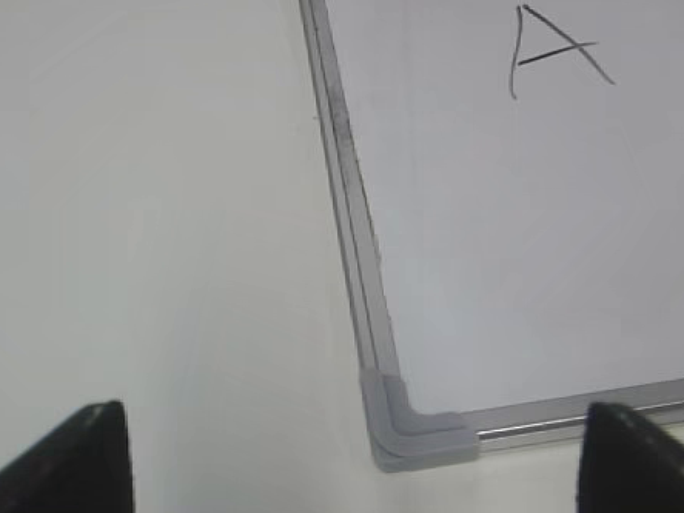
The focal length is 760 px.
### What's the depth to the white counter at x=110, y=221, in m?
Estimated at 0.456 metres.

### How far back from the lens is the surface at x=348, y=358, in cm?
I'd estimate 38.2 centimetres.

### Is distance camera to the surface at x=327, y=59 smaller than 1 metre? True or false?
true

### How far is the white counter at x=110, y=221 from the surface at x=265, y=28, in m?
Around 0.195 metres, point to point.

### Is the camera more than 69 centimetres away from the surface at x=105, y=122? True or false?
false

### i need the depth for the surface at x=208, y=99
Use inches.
20.2 inches.

